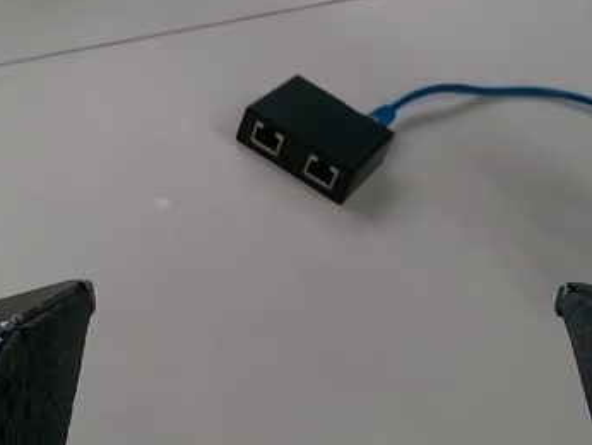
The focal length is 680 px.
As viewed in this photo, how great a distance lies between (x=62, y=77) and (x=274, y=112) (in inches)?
3.54

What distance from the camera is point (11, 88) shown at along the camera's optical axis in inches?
10.49

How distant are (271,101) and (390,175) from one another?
62mm

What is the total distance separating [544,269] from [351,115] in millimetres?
106

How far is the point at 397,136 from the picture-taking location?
330mm

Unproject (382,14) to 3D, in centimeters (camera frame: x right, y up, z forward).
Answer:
(5.2, 12.7, 42.4)

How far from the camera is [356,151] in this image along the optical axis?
0.28 m

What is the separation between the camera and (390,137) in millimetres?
302

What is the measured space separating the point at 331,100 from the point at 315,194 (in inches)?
2.00

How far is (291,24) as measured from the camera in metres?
0.38

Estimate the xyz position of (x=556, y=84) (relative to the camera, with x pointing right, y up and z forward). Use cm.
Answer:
(16.1, 8.5, 43.0)

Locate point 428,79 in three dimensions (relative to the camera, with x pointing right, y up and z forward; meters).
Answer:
(0.072, 0.078, 0.381)

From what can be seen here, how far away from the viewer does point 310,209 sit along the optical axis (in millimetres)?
272

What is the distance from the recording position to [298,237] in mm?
257

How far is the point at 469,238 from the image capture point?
0.954 ft

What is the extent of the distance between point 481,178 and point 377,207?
68 millimetres

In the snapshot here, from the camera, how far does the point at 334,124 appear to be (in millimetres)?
295
